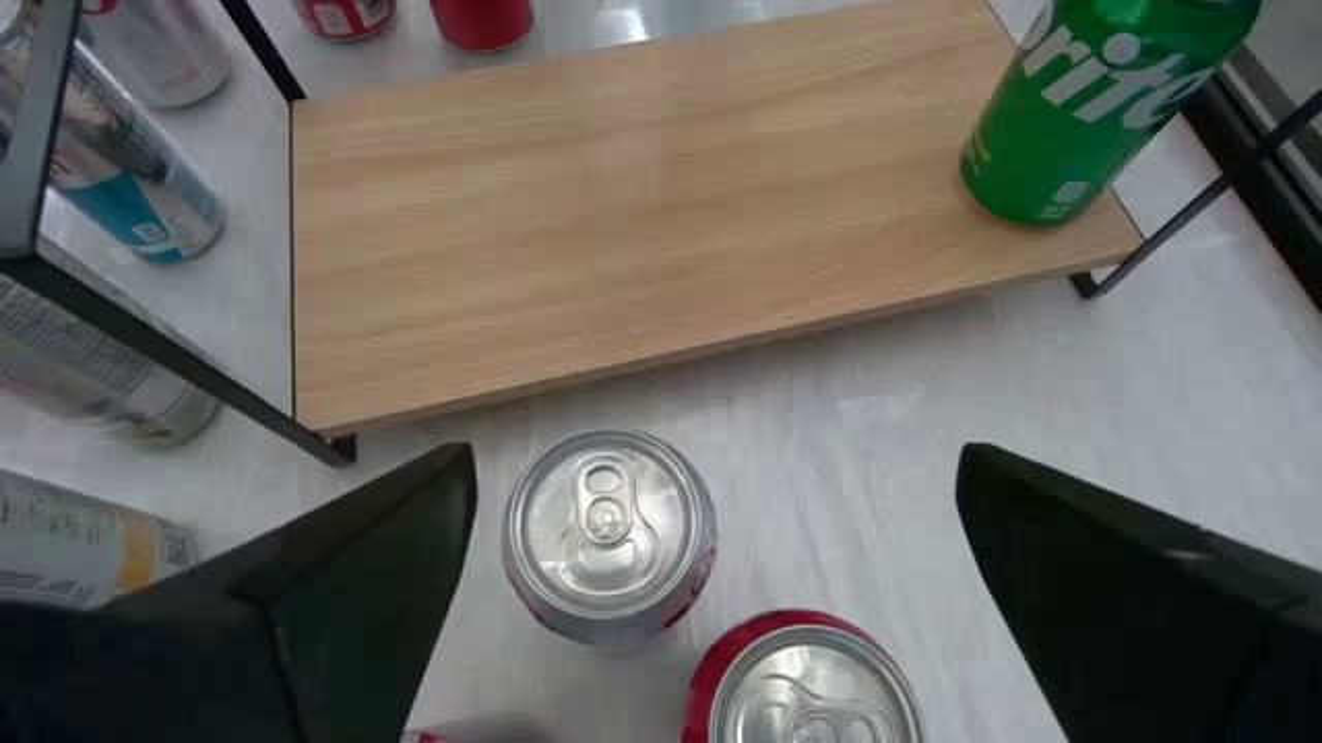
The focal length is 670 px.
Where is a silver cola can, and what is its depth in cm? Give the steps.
Pixel: (608, 514)
Edges: (610, 430), (610, 644)
Size in the image = 644 - 430 = 214 px
True size ≈ 6.1 cm
Distance = focal length * true size / size in the image = 670 * 6.1 / 214 = 19.1 cm
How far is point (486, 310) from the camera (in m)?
0.30
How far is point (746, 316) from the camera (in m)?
0.30
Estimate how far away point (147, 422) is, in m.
0.29
